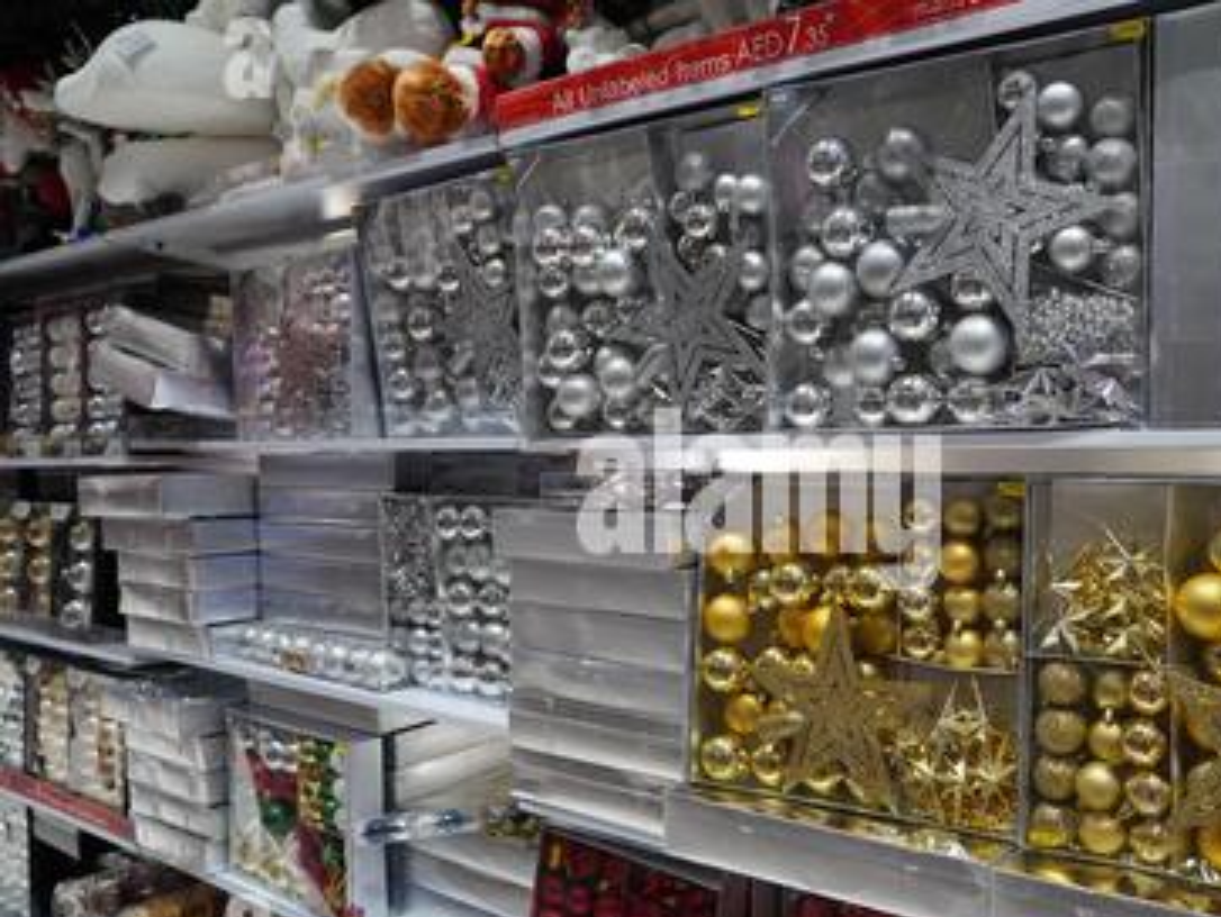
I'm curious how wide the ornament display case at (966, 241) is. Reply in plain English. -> 42.2 centimetres
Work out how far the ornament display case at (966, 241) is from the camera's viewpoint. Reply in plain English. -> Close to 113.8 centimetres.
